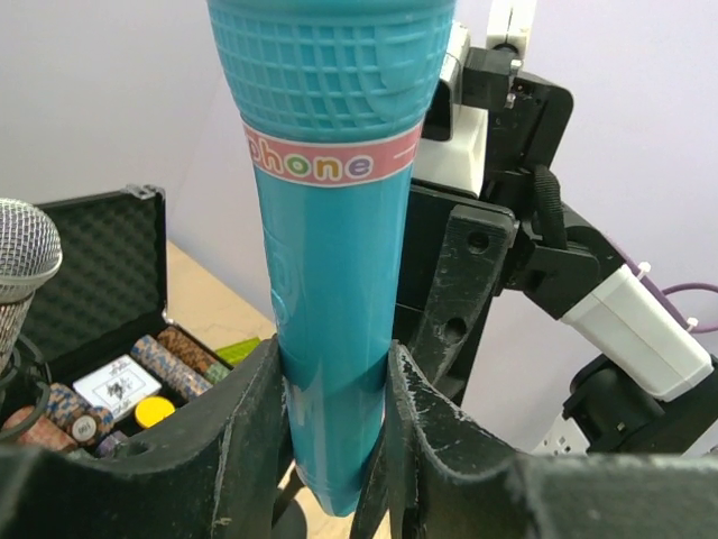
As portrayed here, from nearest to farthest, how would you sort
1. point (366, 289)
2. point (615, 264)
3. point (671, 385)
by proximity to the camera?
point (366, 289)
point (615, 264)
point (671, 385)

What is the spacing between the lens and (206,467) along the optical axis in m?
0.07

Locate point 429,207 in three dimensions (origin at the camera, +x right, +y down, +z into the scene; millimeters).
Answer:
(27, -24, 187)

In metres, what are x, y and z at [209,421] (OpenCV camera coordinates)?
(-0.027, 0.027, 0.085)

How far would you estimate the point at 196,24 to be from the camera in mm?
786

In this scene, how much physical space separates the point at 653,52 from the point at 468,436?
71.6 centimetres

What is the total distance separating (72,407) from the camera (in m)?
0.56

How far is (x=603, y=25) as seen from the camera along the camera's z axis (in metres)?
0.63

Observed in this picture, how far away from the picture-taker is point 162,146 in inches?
34.42

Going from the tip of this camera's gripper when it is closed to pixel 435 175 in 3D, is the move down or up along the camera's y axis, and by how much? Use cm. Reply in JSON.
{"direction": "up", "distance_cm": 6.3}

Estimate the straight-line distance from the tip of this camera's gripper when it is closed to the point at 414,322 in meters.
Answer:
0.06

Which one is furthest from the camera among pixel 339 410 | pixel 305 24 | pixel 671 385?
pixel 671 385

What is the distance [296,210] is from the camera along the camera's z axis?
92mm

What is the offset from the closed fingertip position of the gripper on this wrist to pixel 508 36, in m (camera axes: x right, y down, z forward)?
(0.059, -0.106, 0.018)

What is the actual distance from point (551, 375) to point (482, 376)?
0.368ft

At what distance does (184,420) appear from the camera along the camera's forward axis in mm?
86

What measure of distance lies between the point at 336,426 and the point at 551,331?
70.3cm

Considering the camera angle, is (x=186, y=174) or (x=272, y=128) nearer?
(x=272, y=128)

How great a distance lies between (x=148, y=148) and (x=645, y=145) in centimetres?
78.8

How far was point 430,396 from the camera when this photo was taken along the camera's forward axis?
0.10 metres

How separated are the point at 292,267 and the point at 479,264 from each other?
0.10 meters

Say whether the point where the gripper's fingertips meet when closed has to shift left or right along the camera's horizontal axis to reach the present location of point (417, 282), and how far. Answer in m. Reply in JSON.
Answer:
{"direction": "right", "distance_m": 0.032}

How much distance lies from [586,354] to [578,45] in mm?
451

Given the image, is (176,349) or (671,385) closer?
(671,385)

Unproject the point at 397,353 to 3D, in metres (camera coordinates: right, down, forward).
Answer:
(0.010, 0.022, 0.129)

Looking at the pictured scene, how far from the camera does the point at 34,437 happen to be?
0.51m

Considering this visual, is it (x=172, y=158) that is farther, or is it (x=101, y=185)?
(x=172, y=158)
